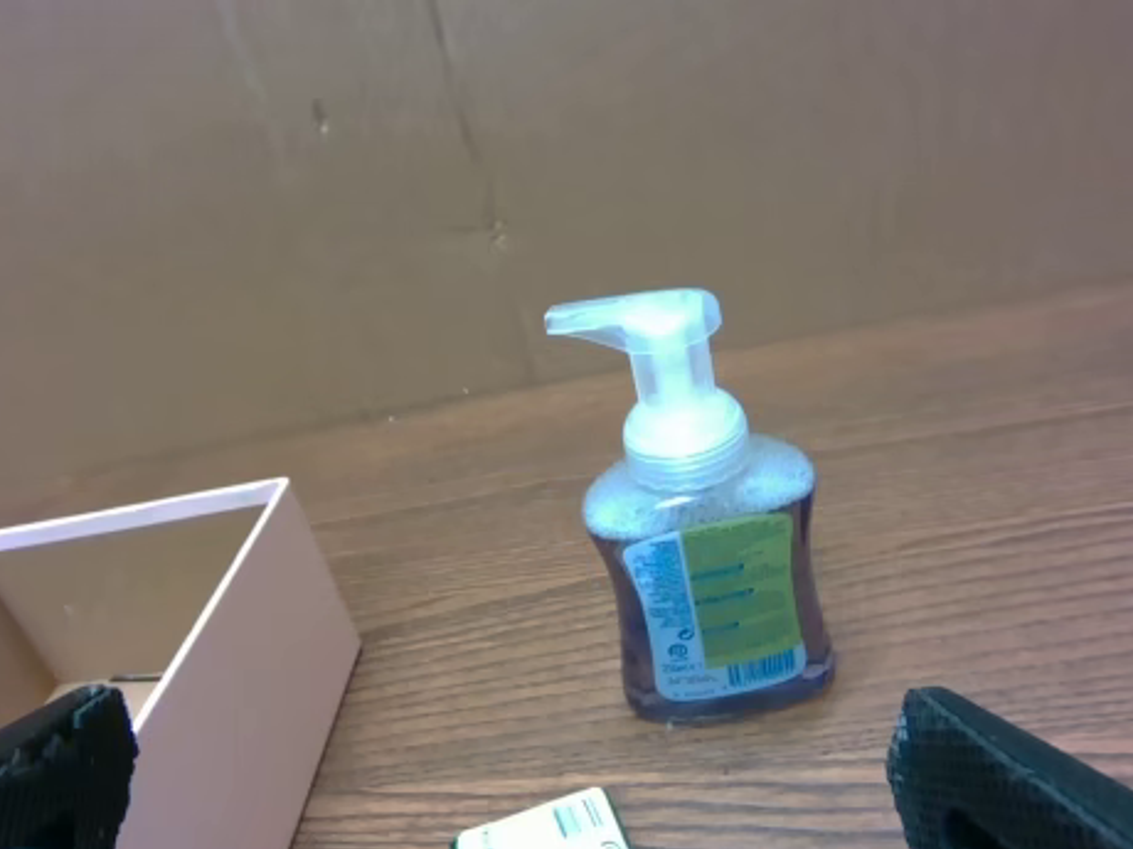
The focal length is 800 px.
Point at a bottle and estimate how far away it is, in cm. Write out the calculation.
Location: (700, 503)
Opposite edges: (588, 523), (815, 478)
Span in the image = sqrt((815 - 588)^2 + (523 - 478)^2) = 231 px
Actual span: about 7.9 cm
Depth = focal length * actual span / span in the image = 800 * 7.9 / 231 = 27.4 cm
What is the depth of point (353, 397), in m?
0.667
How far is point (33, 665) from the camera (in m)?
0.429
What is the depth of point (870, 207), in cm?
53.7
